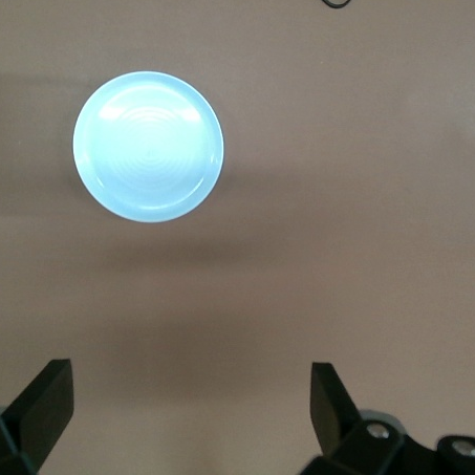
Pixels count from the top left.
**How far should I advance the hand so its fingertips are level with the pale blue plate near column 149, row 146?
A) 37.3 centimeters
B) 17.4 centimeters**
A

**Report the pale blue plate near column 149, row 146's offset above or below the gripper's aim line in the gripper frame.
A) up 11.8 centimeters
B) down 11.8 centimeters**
A

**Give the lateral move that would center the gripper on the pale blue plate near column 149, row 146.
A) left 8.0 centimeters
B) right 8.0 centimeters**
A

